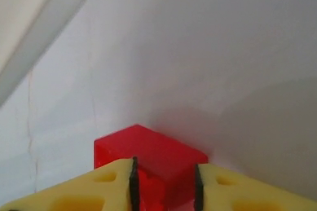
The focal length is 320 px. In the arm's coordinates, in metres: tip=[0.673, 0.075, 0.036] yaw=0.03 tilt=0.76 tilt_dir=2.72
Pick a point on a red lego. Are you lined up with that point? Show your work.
Red lego: at (149, 152)
Going straight down, the gripper lands at: (168, 177)
Gap right in the image ~ -0.011 m
Gap up in the image ~ 0.003 m
Image right, in the arm's axes = (cos(yaw), sin(yaw)) = (cos(0.03), sin(0.03)) = (1.000, 0.030)
Image up, in the arm's axes = (-sin(yaw), cos(yaw)) = (-0.030, 1.000)
Move = gap right * image right + gap up * image up = -0.011 * (1.000, 0.030) + 0.003 * (-0.030, 1.000) = (-0.011, 0.003) m
Goal = tip + move = (0.673, 0.075) + (-0.011, 0.003) = (0.662, 0.078) m
Length of the move = sqrt((-0.011)**2 + 0.003**2) = 0.011 m
Lined up (within 0.02 m)? 0.011 < 0.02, so yes
